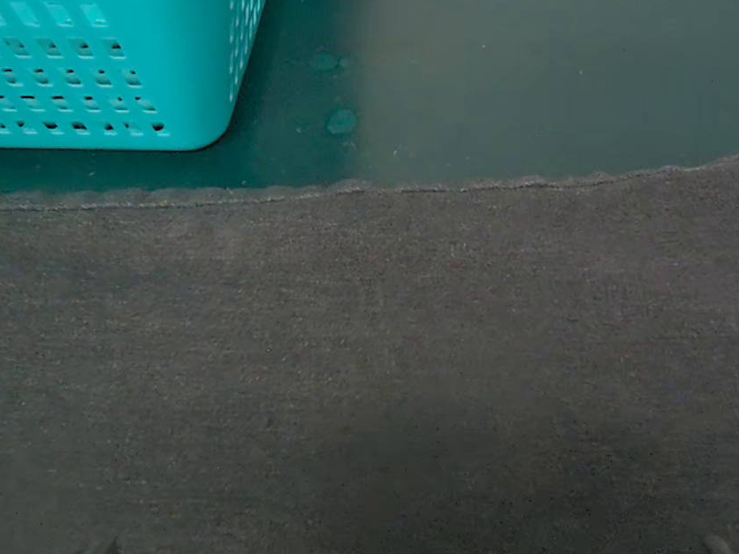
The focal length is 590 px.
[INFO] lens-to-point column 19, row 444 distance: 18.3 cm.
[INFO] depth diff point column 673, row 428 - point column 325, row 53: -11.5 cm.
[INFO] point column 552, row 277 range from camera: 21.3 cm.
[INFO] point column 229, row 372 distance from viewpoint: 19.4 cm.
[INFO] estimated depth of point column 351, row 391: 19.0 cm.
